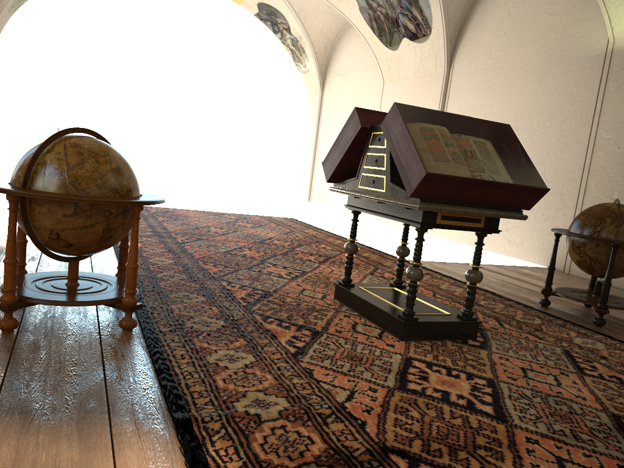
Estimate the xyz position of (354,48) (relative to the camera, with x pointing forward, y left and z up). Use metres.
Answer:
(18.67, -1.48, 6.79)

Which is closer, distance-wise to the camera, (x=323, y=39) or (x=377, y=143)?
(x=377, y=143)

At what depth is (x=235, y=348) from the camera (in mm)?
3854

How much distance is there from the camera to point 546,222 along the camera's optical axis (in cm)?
1073

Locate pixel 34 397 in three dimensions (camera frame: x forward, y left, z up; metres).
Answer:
(2.83, 1.45, -0.80)

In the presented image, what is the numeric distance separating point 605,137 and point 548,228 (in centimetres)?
201

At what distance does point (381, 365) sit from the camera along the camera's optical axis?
3861 mm

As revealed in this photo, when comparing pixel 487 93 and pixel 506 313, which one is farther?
pixel 487 93

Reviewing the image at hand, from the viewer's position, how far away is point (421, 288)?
6842 millimetres

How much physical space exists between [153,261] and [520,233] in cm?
794

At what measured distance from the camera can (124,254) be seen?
4.65 metres

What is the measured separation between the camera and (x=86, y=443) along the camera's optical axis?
8.08ft

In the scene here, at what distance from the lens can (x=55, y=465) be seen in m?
2.27

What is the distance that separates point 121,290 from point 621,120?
29.0ft

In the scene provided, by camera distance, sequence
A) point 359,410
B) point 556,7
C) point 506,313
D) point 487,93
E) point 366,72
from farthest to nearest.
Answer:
point 366,72, point 487,93, point 556,7, point 506,313, point 359,410

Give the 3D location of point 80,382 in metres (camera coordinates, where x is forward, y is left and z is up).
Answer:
(3.07, 1.32, -0.78)

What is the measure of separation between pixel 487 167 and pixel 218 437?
2989 mm

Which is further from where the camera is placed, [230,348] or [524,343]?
[524,343]

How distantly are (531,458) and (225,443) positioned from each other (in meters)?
1.57

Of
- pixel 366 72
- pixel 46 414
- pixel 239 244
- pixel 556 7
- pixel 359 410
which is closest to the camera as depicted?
pixel 46 414

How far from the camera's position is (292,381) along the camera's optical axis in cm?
338

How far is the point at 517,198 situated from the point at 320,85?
17.3 m

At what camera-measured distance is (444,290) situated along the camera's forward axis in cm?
690
